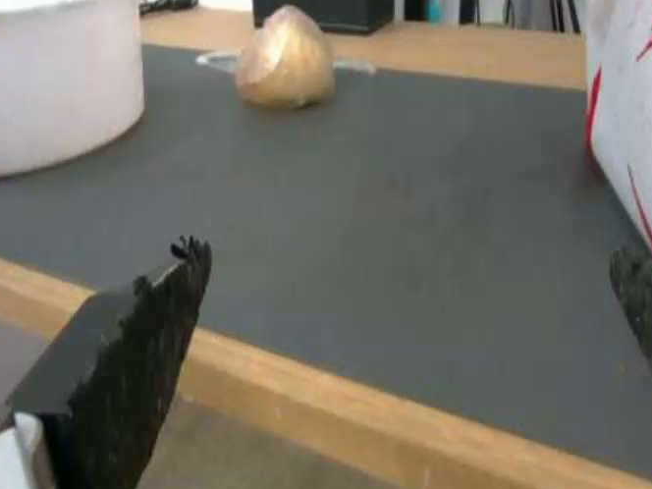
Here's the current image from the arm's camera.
Tell me the distance from the viewpoint to the white bowl at [5, 61]. I need it in centimetres. Leave out the unit. 34.2
Tell me the distance from the viewpoint to point [171, 212]. I need it in centimetres. Leave out the unit. 33.8
Tell me the distance from the viewpoint to point [416, 42]. I need it in centimetres. Leave out the unit. 65.8
Tell me the distance from the viewpoint to point [32, 246]. I need it in centimetres. Leave out the unit. 32.0
